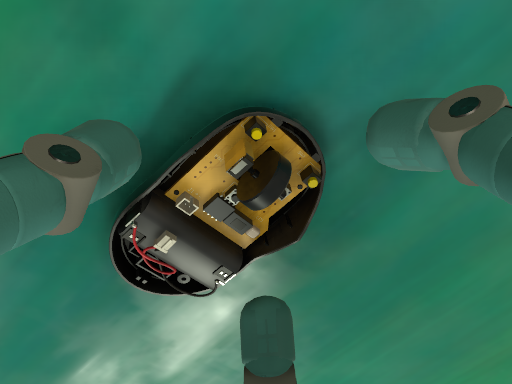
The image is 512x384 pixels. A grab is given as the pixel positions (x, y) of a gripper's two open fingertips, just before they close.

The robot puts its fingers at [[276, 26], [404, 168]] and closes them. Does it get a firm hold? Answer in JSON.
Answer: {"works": false, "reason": "misses"}

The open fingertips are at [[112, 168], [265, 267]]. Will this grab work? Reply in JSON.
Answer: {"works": true}

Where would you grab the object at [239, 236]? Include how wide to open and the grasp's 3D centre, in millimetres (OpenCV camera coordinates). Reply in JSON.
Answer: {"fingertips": [[127, 154], [283, 256]], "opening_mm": 85, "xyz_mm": [-18, 8, 195]}

